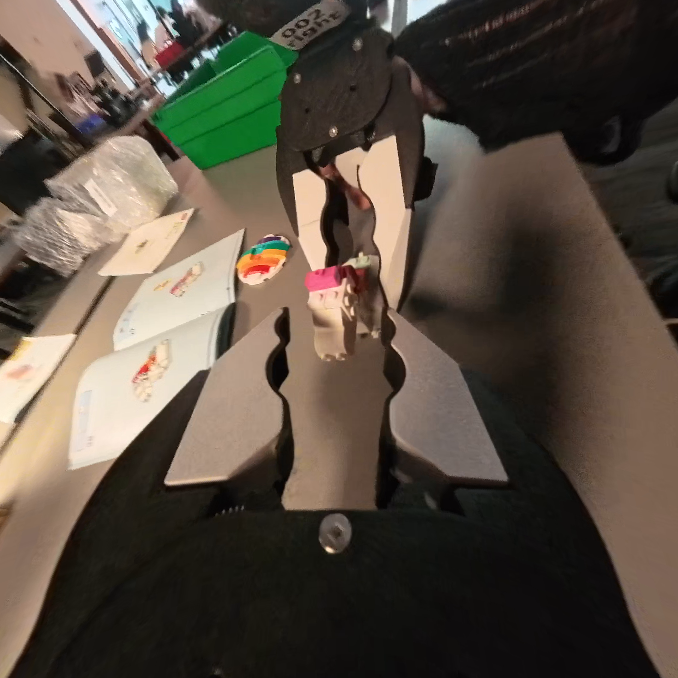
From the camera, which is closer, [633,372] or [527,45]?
[633,372]

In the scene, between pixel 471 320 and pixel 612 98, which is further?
pixel 612 98

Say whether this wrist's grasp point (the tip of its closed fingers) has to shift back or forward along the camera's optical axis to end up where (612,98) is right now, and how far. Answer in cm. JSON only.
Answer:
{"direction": "forward", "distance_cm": 5.5}

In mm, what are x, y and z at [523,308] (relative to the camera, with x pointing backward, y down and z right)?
(-161, -17, 105)

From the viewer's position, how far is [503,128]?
231 millimetres

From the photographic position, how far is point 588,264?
15.8cm

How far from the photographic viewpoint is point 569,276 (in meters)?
0.160

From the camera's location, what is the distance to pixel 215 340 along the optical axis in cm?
24.1

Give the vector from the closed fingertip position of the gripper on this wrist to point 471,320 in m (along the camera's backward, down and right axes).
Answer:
(-0.019, 0.004, 0.080)

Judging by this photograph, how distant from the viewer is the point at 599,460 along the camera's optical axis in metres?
0.117

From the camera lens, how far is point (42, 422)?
322 mm

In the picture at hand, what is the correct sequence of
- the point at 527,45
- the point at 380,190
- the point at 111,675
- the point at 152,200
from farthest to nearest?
the point at 152,200 → the point at 527,45 → the point at 380,190 → the point at 111,675

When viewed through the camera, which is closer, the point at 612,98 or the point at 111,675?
the point at 111,675

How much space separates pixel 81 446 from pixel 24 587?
0.327 feet

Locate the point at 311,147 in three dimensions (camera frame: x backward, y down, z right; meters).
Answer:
(-0.178, -0.120, -0.017)

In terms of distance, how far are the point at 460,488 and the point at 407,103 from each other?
185 mm

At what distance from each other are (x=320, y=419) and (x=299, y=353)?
56mm

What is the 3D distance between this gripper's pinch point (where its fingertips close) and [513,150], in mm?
209

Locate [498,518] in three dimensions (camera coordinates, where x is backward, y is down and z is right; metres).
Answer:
(-0.056, 0.035, 0.031)

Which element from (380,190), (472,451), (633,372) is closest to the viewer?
(472,451)

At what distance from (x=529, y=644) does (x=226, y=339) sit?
0.255 m

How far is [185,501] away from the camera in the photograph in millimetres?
58

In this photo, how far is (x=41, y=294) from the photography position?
127.86 inches

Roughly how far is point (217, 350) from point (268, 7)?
20.4 centimetres

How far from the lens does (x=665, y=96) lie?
0.686 feet

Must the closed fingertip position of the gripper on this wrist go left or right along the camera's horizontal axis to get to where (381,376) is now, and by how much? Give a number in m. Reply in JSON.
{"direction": "right", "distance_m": 0.026}

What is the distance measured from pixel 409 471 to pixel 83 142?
4.665m
